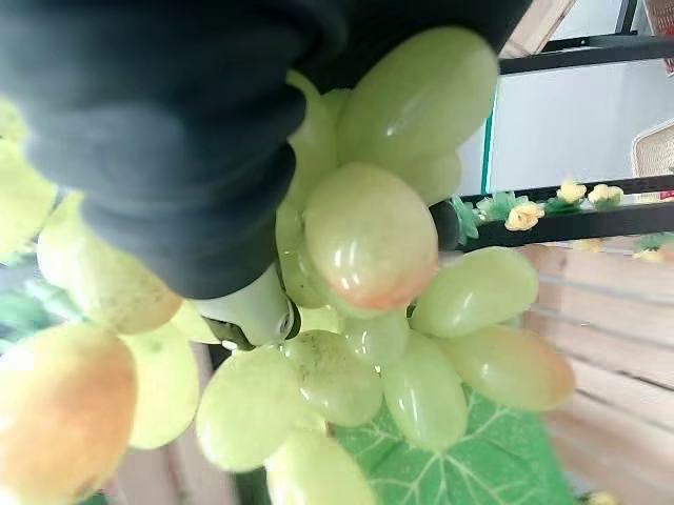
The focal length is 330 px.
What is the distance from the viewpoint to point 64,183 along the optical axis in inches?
1.97

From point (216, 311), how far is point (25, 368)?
0.040m

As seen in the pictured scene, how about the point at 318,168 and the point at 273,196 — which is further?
the point at 318,168

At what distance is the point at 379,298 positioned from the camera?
0.073 m

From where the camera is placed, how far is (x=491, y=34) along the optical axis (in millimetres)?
71

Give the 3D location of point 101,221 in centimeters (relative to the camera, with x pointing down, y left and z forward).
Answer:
(-0.8, 3.6, 5.5)

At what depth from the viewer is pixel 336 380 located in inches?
3.81

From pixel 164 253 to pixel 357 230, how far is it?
0.037 metres

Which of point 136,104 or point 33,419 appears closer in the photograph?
point 136,104

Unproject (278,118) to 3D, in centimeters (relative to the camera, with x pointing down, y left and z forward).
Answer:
(-2.4, 0.7, 5.2)

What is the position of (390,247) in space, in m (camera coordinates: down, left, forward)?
(-0.004, -0.014, 0.069)

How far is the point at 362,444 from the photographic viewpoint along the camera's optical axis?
0.101 metres

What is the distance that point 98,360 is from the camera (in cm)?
7.6

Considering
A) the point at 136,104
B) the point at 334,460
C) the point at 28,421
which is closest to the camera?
the point at 136,104

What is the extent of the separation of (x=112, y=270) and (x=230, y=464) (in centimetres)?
5.7

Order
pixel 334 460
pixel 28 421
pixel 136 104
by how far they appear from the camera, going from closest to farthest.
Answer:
pixel 136 104
pixel 28 421
pixel 334 460

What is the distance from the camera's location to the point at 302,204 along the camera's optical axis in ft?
0.275

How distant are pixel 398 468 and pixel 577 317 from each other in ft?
2.321

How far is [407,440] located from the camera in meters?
0.099

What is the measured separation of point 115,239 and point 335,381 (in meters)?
0.068

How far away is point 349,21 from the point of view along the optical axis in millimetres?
62

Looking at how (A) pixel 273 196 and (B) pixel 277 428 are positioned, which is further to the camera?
(B) pixel 277 428
